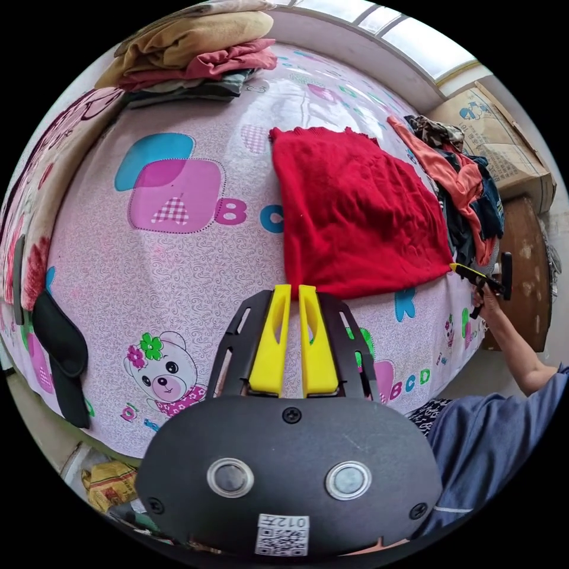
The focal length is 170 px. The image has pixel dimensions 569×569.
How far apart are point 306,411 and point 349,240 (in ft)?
0.717

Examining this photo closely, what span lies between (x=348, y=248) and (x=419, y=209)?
0.266 m

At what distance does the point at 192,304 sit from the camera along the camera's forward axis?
18.8 cm

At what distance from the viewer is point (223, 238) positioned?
20.5 centimetres

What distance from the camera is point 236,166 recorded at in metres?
0.213

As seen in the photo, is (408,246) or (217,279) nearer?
(217,279)

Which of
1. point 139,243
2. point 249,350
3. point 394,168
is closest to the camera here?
point 249,350

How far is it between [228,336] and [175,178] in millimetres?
257

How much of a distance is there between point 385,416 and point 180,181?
1.043 ft

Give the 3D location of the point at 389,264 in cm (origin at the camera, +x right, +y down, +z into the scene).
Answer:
(18.3, -4.5, 26.4)

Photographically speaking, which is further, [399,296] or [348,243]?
[399,296]

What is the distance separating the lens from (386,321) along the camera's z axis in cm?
28.2

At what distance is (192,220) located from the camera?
193mm

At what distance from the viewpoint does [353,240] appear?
0.223 meters

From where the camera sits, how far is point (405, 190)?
26.0cm

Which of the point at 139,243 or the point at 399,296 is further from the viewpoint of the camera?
the point at 399,296

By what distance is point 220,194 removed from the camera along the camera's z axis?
0.205 metres

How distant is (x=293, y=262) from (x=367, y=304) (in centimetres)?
15.9

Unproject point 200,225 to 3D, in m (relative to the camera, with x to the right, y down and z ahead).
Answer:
(-0.116, -0.085, 0.196)

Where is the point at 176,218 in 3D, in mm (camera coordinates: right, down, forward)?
(-149, -96, 186)

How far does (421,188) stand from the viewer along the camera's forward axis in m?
0.316

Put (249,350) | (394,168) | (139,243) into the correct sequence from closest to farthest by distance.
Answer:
(249,350) < (139,243) < (394,168)

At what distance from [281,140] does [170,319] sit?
0.953 feet
